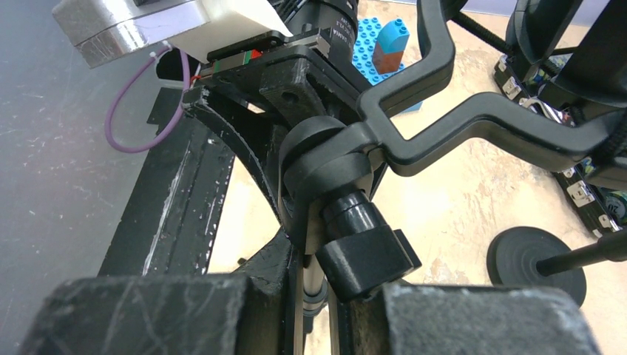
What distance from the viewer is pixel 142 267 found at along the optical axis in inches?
13.76

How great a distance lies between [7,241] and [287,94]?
16.04 inches

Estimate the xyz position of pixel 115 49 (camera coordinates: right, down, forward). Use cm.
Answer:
(-7.2, -4.7, 11.3)

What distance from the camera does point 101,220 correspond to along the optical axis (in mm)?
370

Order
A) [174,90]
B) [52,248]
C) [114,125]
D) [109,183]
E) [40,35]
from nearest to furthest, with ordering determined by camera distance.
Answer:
[52,248], [109,183], [114,125], [174,90], [40,35]

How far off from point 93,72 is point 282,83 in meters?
0.480

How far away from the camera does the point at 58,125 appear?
424 millimetres

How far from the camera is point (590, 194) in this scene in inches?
15.56

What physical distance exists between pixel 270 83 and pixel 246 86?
0.098 ft

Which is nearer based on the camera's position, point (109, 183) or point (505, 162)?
point (109, 183)

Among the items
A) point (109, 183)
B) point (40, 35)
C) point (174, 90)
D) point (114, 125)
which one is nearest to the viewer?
point (109, 183)

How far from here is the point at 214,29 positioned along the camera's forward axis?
5.45 inches

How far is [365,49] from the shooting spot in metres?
0.511

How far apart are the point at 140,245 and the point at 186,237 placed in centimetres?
4.9

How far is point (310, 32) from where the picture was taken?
140 mm

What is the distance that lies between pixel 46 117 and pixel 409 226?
0.503m

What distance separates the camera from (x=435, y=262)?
38.1 cm

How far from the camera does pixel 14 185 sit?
1.254 feet

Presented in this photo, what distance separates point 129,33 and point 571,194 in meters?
0.506

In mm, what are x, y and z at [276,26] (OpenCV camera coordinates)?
(-19, -69, 141)

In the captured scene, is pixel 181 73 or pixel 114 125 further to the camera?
pixel 181 73

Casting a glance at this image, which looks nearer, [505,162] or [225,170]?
[225,170]

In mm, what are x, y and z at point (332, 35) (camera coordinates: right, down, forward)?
(6, -70, 153)
